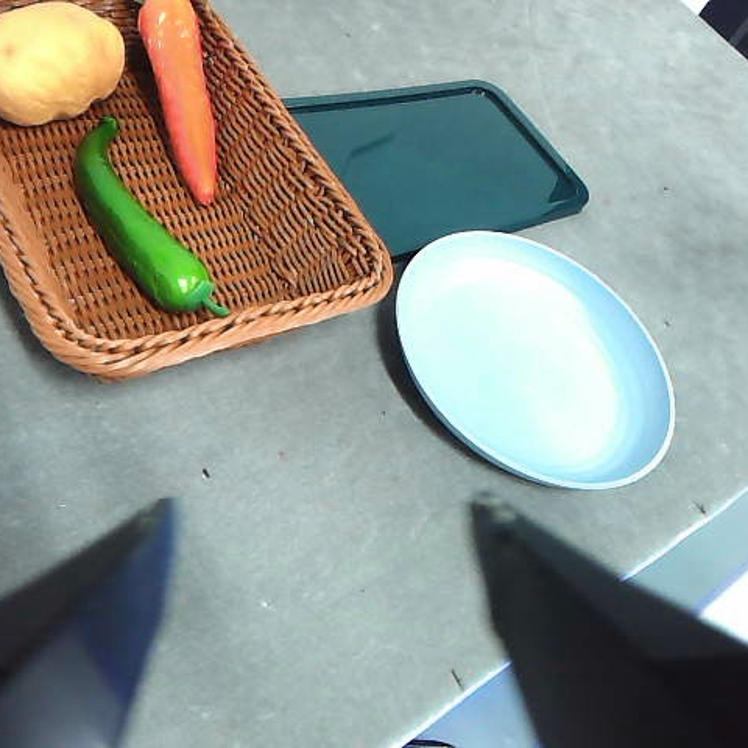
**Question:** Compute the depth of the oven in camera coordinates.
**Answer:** Not in the image

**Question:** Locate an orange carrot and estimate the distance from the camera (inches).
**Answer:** column 183, row 92, 17 inches

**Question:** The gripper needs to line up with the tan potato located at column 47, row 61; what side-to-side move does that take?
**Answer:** Left: 6 inches

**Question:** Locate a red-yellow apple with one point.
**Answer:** No red-yellow apple visible

